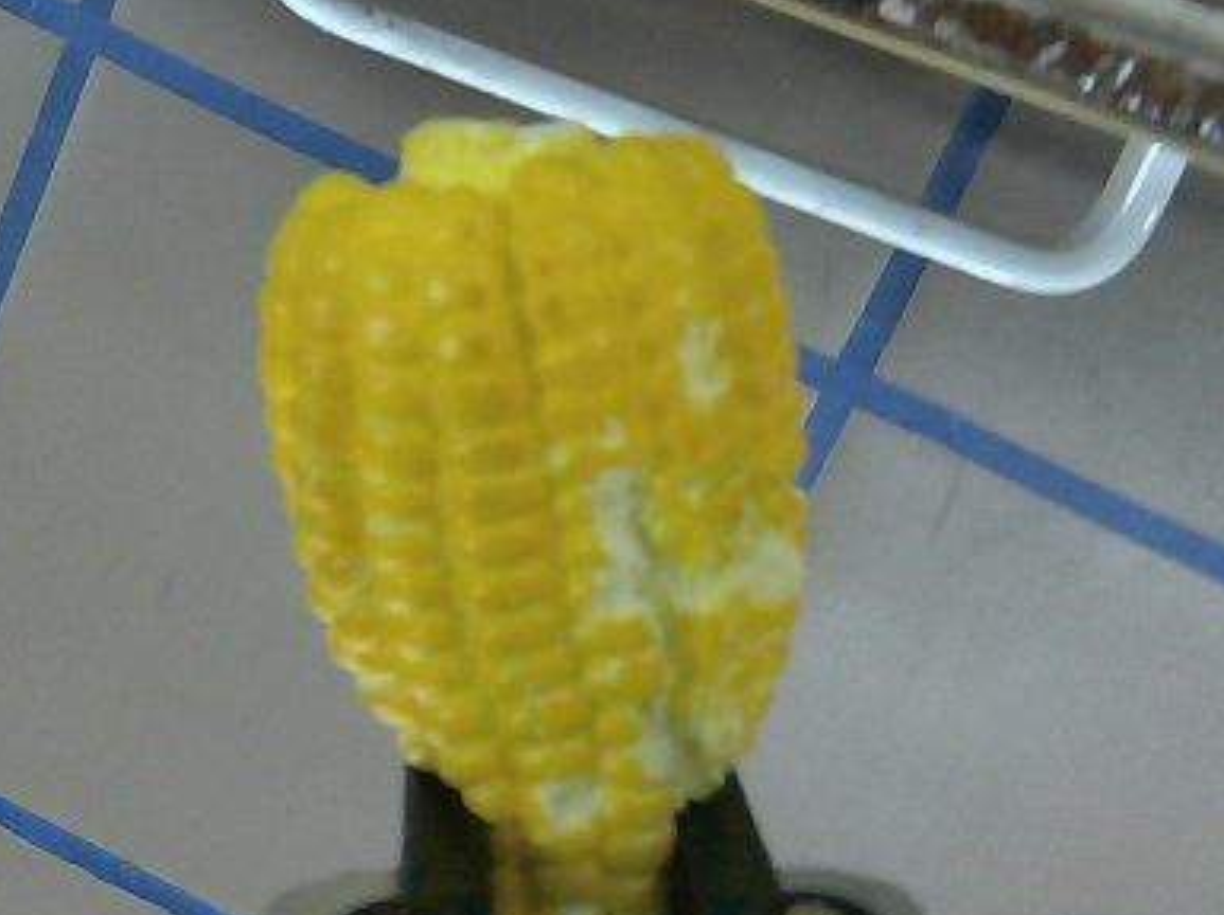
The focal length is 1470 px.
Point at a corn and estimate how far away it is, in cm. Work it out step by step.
Pixel: (526, 341)
Edges: (308, 587), (804, 569)
Size in pixels = sqrt((804 - 308)**2 + (587 - 569)**2) = 496 px
True size ~ 4.6 cm
Depth = focal length * true size / size in pixels = 1470 * 4.6 / 496 = 13.6 cm
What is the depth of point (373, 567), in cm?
13.0
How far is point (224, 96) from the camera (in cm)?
42.7
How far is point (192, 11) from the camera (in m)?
0.425
